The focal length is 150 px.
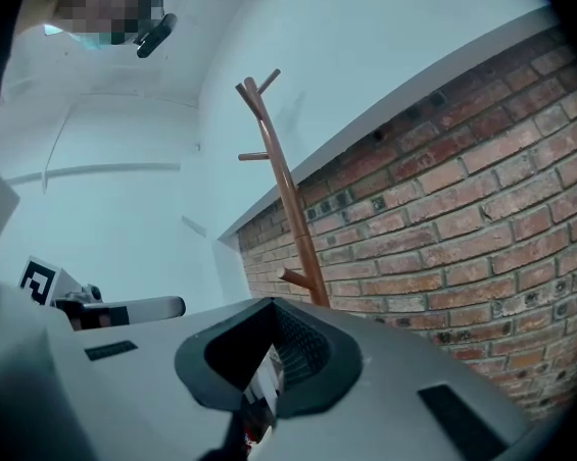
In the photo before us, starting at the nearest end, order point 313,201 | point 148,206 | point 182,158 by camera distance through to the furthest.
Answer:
1. point 313,201
2. point 148,206
3. point 182,158

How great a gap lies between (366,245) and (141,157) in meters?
1.638

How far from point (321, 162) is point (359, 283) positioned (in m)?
0.392

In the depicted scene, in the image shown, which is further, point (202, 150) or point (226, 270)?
point (202, 150)

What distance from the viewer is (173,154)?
106.5 cm

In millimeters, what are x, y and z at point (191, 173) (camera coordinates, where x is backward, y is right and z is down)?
(-1115, -820, -483)

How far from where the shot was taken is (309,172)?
48.4 centimetres

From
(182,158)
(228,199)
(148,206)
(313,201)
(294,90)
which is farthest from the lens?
(182,158)

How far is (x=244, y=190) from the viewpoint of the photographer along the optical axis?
2.127 ft

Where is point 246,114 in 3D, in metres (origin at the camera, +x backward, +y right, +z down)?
(-0.580, -0.181, -0.527)

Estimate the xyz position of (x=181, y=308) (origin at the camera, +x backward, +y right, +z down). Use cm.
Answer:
(-13.2, -11.2, 8.5)

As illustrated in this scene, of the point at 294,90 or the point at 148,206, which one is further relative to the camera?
the point at 148,206

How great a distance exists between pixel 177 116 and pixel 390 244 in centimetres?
205.4

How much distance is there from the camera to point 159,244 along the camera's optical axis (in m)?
0.882

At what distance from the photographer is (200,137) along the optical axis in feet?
3.994

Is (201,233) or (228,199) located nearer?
(228,199)

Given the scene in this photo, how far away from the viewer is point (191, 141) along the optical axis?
1212 millimetres

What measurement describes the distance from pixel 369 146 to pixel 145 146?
162.8 centimetres

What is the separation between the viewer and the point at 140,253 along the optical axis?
77.8 cm

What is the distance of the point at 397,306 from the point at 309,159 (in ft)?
1.591

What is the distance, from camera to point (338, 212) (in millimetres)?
498

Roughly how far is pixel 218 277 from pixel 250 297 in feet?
0.918

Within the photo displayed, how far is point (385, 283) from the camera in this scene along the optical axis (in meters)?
0.403
